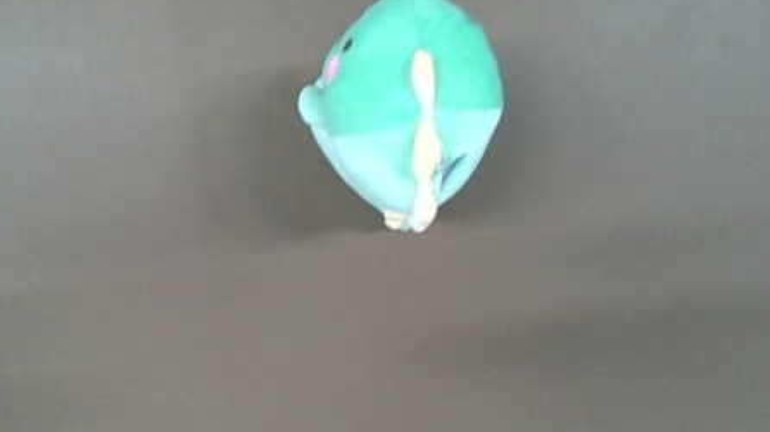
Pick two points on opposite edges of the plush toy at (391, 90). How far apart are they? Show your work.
Real size ≈ 10.7 cm
Opposite edges: (335, 43), (478, 163)
Apparent size = √((478 - 335)² + (163 - 43)²) = 187 px
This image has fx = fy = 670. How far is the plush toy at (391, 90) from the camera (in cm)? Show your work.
Distance = focal length · real size / apparent size = 670 · 10.7 / 187 = 38.3 cm
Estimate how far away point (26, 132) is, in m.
0.55
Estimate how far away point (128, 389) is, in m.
0.59
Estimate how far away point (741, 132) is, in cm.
52.0
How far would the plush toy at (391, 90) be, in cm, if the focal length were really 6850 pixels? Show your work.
Distance = focal length · real size / apparent size = 6850 · 10.7 / 187 = 392.0 cm
